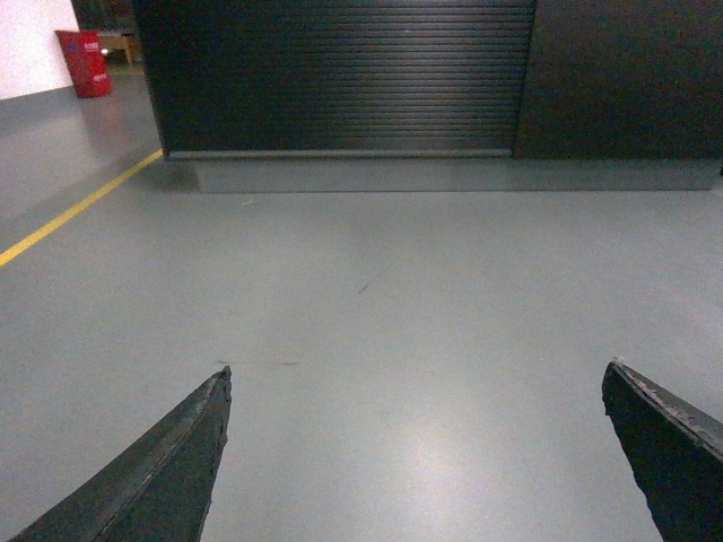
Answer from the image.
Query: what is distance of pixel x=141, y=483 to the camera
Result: 68 millimetres.
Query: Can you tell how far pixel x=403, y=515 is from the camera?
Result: 688 millimetres.
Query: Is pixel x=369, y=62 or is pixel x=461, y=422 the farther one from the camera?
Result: Pixel x=369, y=62.
